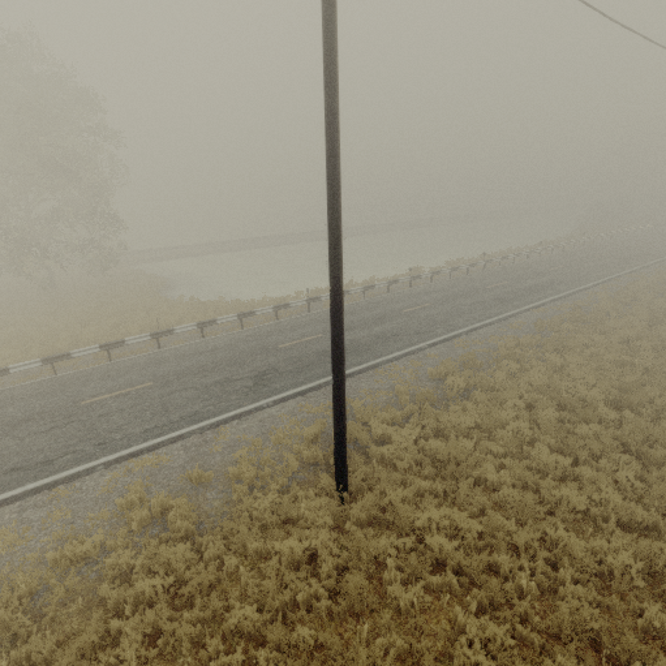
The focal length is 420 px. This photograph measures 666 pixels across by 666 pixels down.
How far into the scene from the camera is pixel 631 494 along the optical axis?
893 centimetres

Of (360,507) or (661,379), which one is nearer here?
(360,507)

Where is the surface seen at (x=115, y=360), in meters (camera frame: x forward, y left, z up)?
(17.37, 9.23, -1.16)

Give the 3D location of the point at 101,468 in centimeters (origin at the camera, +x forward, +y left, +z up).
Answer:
(1027, 584, -341)

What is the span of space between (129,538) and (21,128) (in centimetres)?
2745

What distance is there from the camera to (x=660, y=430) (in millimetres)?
10779

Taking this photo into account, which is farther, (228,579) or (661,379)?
(661,379)

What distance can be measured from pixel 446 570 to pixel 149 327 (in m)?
18.2

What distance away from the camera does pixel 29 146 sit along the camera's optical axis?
2416cm

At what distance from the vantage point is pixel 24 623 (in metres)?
6.23

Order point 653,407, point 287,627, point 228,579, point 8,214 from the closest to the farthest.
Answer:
point 287,627, point 228,579, point 653,407, point 8,214

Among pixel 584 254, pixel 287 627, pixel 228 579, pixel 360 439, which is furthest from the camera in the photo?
pixel 584 254

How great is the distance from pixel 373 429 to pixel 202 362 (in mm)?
8038

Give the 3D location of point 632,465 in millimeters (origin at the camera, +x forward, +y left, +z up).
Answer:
(9729, -6875, -3060)

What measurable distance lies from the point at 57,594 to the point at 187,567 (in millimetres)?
2152

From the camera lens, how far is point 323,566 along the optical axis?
7.30 meters

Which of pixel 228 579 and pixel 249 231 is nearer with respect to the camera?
pixel 228 579
